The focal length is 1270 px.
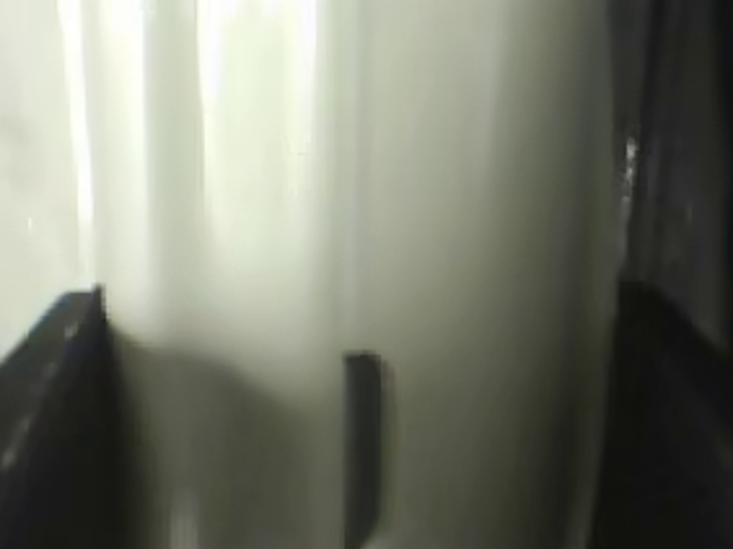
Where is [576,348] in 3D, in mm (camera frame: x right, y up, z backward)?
(15, -5, -93)

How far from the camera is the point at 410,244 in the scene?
84mm

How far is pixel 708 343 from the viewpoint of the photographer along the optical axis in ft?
0.34

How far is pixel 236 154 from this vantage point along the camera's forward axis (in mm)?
87

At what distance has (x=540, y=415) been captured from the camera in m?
0.09

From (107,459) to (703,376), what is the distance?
5.0 centimetres

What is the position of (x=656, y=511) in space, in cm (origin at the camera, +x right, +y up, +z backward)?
(2.2, -1.8, -10.1)

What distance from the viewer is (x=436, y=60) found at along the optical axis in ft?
0.26

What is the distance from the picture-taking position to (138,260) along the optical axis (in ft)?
0.32

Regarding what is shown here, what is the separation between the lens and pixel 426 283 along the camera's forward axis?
3.34 inches

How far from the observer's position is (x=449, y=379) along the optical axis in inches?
3.46

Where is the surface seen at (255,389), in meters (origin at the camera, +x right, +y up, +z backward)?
(-0.008, -0.008, -0.092)

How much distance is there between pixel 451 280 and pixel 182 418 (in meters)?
0.03

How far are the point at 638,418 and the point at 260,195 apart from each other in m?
0.04

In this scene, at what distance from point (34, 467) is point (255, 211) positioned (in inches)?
0.94

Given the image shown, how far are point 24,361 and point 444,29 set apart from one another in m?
0.05

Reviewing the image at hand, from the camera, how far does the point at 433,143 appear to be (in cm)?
8.1

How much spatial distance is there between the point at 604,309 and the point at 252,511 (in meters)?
0.03
